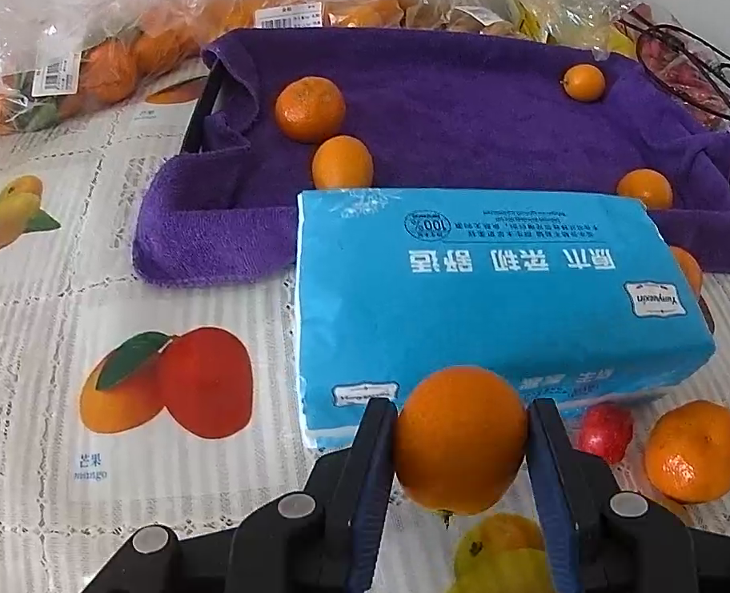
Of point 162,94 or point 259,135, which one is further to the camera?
point 162,94

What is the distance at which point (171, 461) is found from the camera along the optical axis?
0.179 m

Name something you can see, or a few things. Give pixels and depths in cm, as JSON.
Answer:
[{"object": "small red fruit", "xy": [607, 429], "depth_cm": 16.8}, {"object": "held orange", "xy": [461, 438], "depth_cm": 10.2}, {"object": "blue tissue pack", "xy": [493, 293], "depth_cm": 15.8}]

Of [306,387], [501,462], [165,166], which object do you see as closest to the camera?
[501,462]

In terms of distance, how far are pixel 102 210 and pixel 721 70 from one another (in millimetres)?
566

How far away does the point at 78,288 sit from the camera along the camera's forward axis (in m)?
0.225

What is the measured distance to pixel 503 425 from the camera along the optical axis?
103 millimetres

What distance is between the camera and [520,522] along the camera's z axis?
0.168 meters

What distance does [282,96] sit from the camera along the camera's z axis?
0.276 meters

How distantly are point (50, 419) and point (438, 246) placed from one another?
18.4cm

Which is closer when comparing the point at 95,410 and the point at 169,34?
the point at 95,410

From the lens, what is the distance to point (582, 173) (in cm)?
29.0

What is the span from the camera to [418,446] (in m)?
0.104

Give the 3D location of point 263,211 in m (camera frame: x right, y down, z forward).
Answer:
(-0.044, -0.036, 0.206)

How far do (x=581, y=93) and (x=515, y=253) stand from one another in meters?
0.258

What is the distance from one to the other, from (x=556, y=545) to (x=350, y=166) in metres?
0.203

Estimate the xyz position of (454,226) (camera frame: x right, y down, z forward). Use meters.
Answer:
(0.032, -0.025, 0.174)

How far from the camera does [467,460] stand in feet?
0.332
